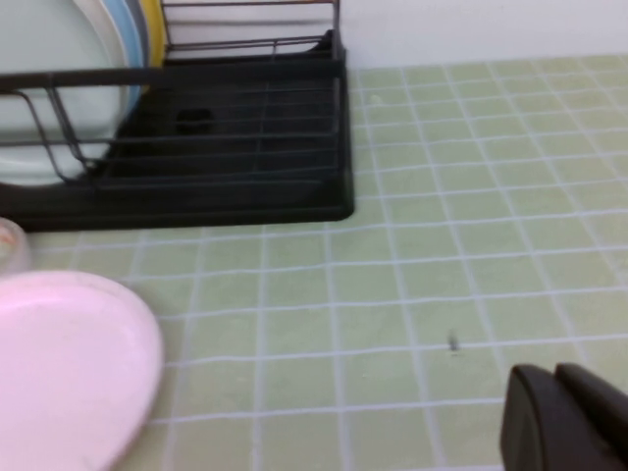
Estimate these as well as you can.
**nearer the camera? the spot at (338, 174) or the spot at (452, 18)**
the spot at (338, 174)

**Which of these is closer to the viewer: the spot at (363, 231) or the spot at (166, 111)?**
the spot at (363, 231)

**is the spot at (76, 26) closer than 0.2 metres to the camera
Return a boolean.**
false

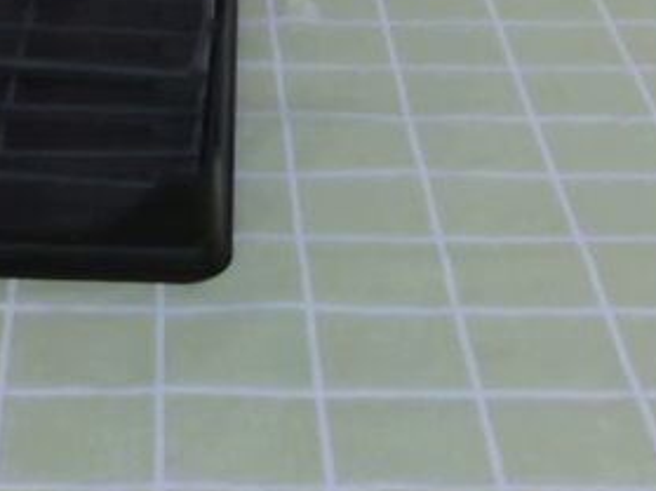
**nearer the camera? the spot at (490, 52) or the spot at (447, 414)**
the spot at (447, 414)

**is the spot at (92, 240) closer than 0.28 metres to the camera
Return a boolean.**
false

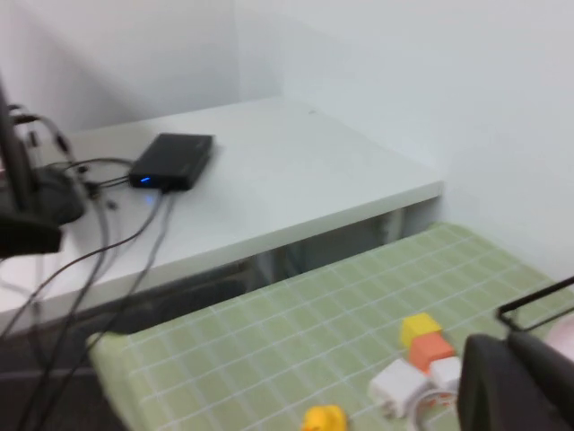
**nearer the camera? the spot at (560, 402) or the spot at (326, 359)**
the spot at (560, 402)

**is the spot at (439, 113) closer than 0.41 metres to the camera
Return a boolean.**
false

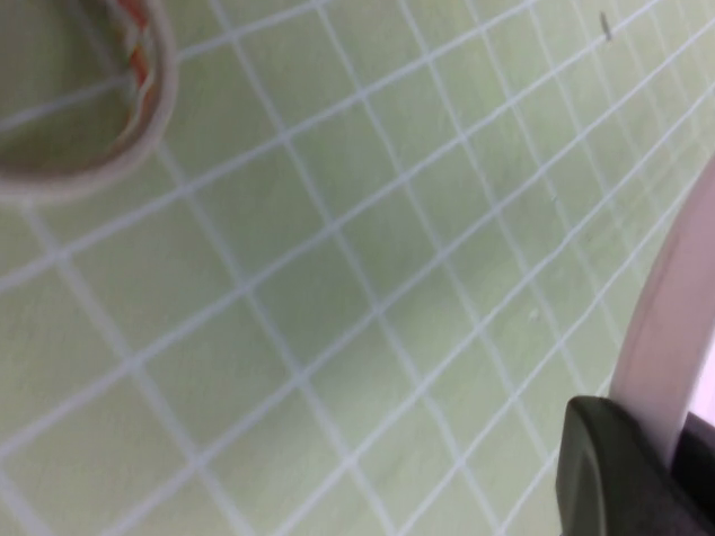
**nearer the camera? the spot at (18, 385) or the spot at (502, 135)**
the spot at (18, 385)

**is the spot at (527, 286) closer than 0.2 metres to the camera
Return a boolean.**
false

